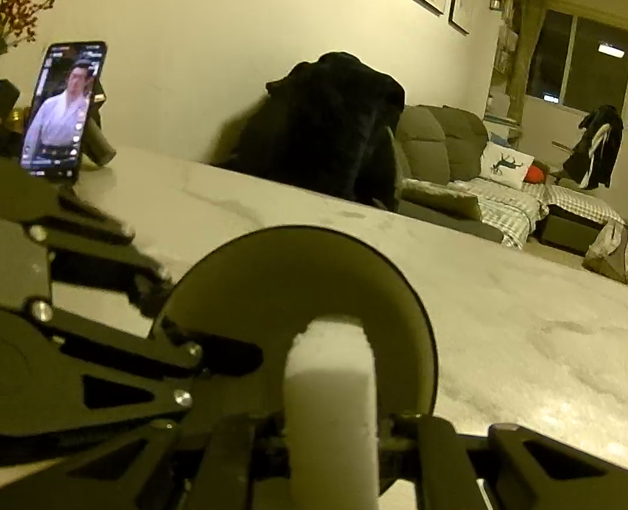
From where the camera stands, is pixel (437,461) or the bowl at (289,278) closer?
pixel (437,461)
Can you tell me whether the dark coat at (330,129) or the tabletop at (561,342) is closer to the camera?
the tabletop
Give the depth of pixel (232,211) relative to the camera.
approximately 542 mm
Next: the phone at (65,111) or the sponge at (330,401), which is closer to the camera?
the sponge
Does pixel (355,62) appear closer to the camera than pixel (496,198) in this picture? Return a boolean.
true
